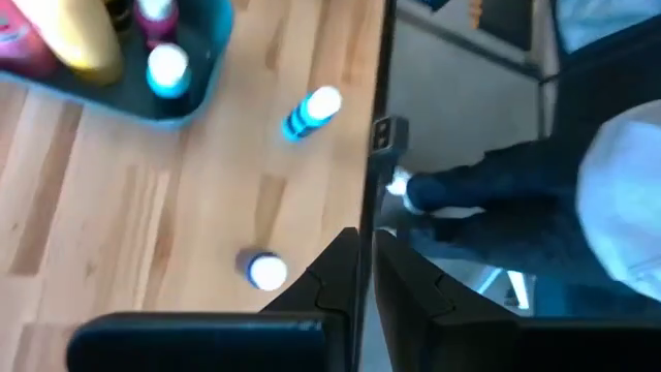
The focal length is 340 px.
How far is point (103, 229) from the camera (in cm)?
31.8
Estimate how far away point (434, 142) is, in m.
1.482
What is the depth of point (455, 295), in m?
0.064
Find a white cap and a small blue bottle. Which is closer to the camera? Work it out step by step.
White cap: pixel (168, 57), depth ≈ 26.2 cm
Small blue bottle: pixel (317, 109), depth ≈ 32.1 cm
Depths: 26.2 < 32.1
Answer: white cap
